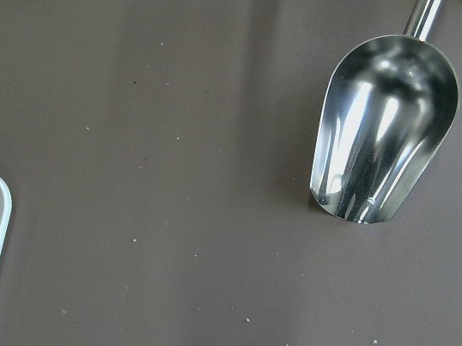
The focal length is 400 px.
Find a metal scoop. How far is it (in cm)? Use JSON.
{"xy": [389, 109], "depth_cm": 31.2}
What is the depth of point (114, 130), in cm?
35.9
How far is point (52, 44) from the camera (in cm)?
37.9
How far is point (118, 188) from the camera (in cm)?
35.1
